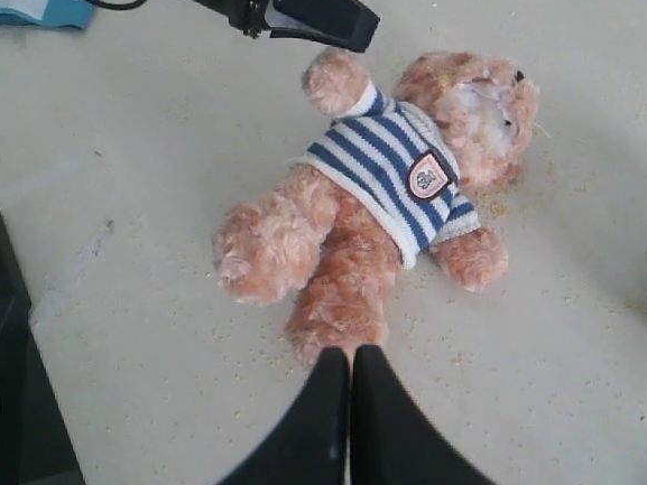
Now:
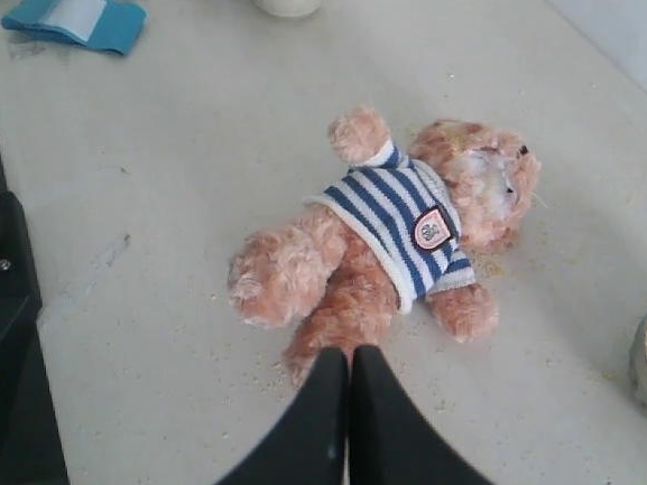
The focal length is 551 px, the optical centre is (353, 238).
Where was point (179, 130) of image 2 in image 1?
[151, 102]
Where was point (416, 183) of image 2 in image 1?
[405, 128]
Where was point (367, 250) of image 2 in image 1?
[360, 207]
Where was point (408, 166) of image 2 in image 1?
[395, 110]
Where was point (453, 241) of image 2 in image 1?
[452, 186]
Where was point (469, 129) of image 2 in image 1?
[457, 60]
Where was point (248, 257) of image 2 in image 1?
[229, 233]
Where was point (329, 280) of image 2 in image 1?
[324, 244]
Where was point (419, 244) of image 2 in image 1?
[416, 194]
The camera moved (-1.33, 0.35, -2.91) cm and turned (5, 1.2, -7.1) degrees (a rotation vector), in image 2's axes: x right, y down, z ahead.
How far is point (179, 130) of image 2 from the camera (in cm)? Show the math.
Match in image 1: (151, 102)
Lens distortion: small
With the camera's turn undone = (151, 102) rotated by (-5, -1.2, 7.1) degrees = (157, 127)
Parallax in x = 157 − 179 = -22 px
Pixels from centre = 157 − 353 = -196 px
Depth = (focal length × move right − pixels from centre × move ahead) ÷ parallax = (551 × (-1.33) − (-196) × (-2.91)) ÷ (-22) = (-732.83 − 570.36) ÷ (-22) = -1303.19 ÷ (-22) = 59.2 cm
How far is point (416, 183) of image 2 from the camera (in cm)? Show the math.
Match in image 1: (405, 128)
Lens distortion: small
With the camera's turn undone = (405, 128) rotated by (-5, -1.2, 7.1) degrees = (403, 184)
Parallax in x = 403 − 416 = -13 px
Pixels from centre = 403 − 353 = 50 px
Depth = (focal length × move right − pixels from centre × move ahead) ÷ parallax = (551 × (-1.33) − 50 × (-2.91)) ÷ (-13) = (-732.83 − (-145.5)) ÷ (-13) = -587.33 ÷ (-13) = 45.2 cm
